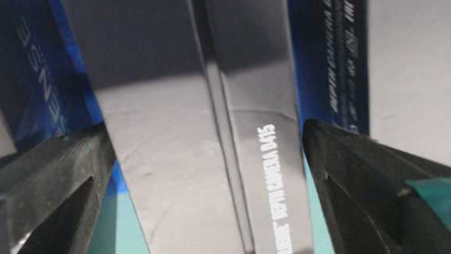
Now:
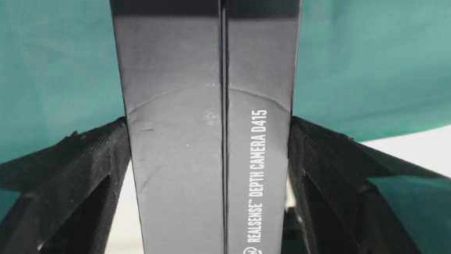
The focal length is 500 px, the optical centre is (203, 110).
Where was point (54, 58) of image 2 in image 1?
out of view
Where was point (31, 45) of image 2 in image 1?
out of view
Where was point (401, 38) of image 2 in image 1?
out of view
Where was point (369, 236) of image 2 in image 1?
on the gripper
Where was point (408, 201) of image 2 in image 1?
on the gripper
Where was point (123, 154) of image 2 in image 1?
moved
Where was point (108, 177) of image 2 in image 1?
on the gripper
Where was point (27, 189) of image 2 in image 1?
on the gripper
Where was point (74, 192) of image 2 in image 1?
on the gripper
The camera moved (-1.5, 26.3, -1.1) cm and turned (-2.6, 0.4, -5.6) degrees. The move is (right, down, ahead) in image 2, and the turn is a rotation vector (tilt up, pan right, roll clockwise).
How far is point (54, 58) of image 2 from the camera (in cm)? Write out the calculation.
In image 1: out of view, so can't triangulate
Depth: about 41.9 cm
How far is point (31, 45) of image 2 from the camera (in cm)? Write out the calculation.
In image 1: out of view, so can't triangulate
Depth: about 41.1 cm
